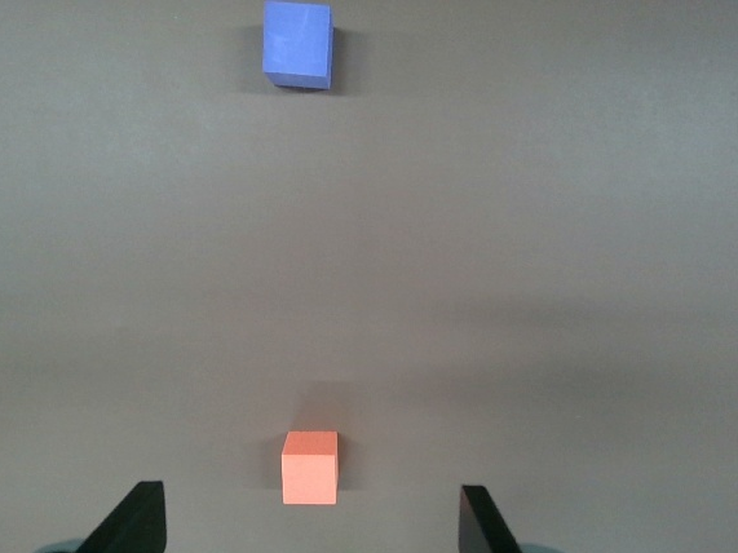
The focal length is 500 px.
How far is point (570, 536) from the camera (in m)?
0.645
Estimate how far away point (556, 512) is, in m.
0.637
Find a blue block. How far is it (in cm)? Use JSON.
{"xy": [299, 31], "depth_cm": 45.1}
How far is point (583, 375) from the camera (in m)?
0.591
